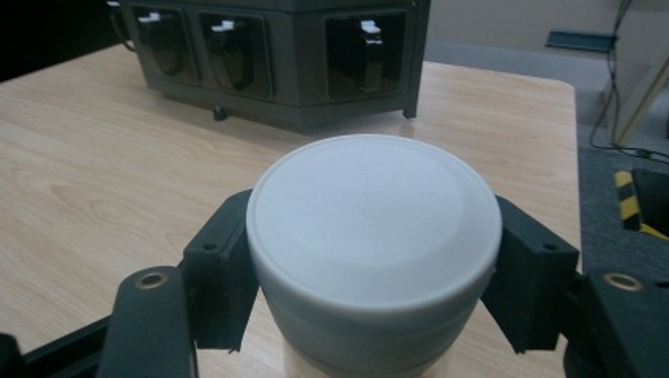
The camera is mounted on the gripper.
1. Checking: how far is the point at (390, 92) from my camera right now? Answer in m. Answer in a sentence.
The point at (390, 92) appears at a camera distance of 0.435 metres.
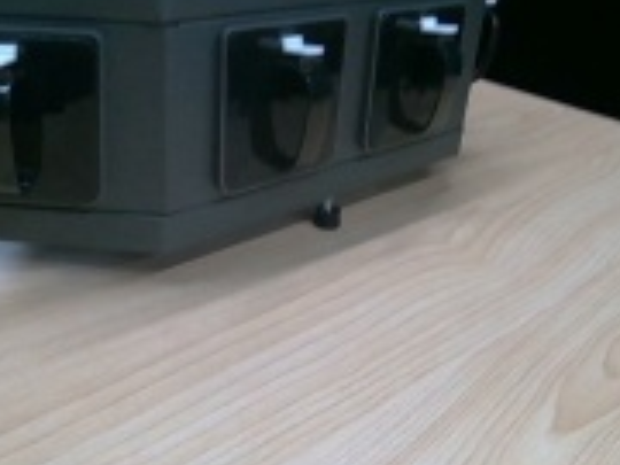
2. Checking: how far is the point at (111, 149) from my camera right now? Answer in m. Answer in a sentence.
The point at (111, 149) appears at a camera distance of 0.325 metres.
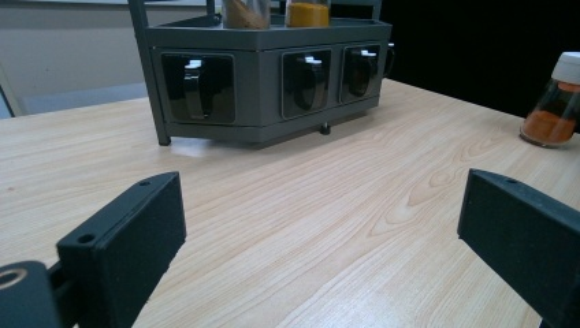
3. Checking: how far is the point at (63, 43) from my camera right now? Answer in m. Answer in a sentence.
The point at (63, 43) appears at a camera distance of 1.291 metres.
